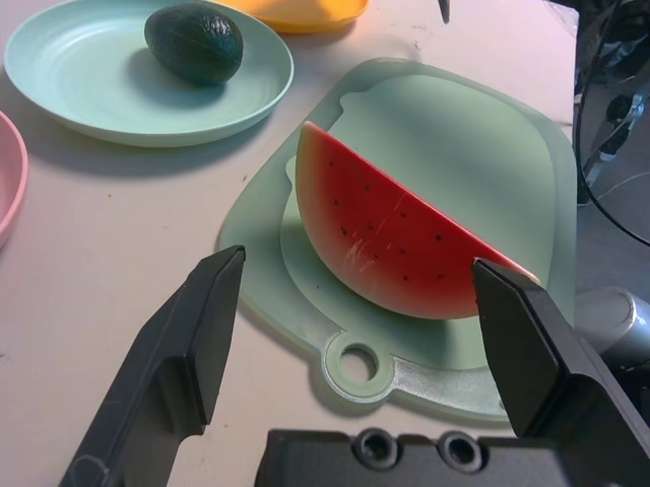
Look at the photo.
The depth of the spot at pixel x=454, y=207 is 27.0 centimeters.
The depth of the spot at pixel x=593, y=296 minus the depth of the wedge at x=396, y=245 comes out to 21.5 centimeters.
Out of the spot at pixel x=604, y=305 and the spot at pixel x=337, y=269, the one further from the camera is the spot at pixel x=604, y=305.
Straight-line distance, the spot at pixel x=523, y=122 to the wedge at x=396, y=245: 26.1 centimeters.
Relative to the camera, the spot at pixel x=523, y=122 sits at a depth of 36.2 centimeters.
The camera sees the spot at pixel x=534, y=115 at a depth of 37.5 centimeters.
